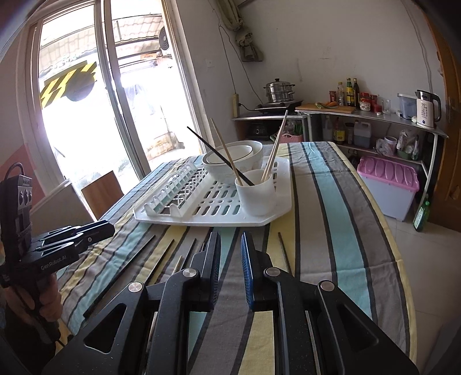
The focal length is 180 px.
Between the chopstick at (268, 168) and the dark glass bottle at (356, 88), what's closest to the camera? the chopstick
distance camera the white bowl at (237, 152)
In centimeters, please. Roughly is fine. ~47 cm
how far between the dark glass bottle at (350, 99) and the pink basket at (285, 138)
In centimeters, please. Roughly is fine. ~71 cm
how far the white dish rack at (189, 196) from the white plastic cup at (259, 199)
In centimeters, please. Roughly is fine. ~22 cm
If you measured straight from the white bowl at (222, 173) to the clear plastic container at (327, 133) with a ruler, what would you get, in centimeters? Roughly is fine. ~137 cm
